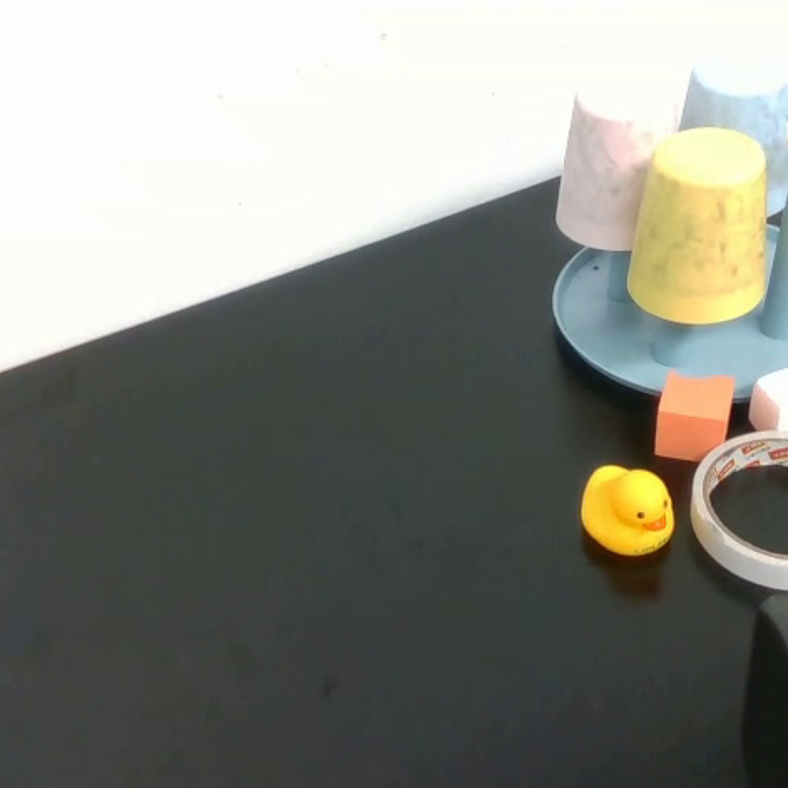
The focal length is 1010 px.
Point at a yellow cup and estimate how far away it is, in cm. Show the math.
Location: (696, 271)
Endpoints: (697, 129), (697, 323)
Span in the image = 323 − 129 = 194 px
Real span ≈ 11.2 cm
Depth = focal length × real span ÷ span in the image = 1010 × 11.2 ÷ 194 = 58.3 cm
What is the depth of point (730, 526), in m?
0.58
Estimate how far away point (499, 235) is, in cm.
81.0
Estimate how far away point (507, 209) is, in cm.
83.6
